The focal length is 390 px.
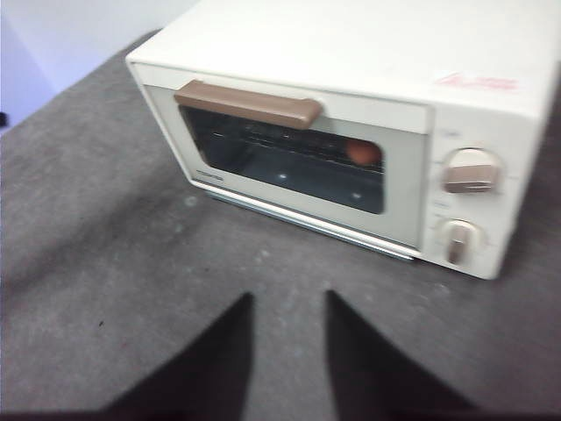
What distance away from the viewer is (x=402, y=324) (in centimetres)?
36.6

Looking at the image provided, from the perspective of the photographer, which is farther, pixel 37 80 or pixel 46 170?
pixel 37 80

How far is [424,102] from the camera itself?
25.8cm

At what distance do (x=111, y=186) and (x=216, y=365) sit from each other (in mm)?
552

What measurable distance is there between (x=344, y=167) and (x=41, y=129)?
1.849ft

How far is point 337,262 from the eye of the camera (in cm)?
42.2

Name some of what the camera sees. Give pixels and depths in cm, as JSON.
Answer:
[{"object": "oven", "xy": [351, 114], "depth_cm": 29.5}]

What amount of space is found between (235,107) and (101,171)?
37.5cm

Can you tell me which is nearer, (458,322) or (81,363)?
(458,322)

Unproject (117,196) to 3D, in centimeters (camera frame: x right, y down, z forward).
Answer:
(-23.9, -1.9, 55.6)

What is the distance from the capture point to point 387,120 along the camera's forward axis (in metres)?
0.283

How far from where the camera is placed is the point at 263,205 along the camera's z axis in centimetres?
46.0

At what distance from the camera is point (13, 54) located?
108.4 centimetres

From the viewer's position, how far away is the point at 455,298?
374 millimetres

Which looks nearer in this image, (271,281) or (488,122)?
(488,122)

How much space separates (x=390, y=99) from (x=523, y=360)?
0.795 feet

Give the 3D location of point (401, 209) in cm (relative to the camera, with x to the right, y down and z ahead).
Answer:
(9.9, 0.0, 34.6)

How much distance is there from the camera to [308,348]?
1.197ft
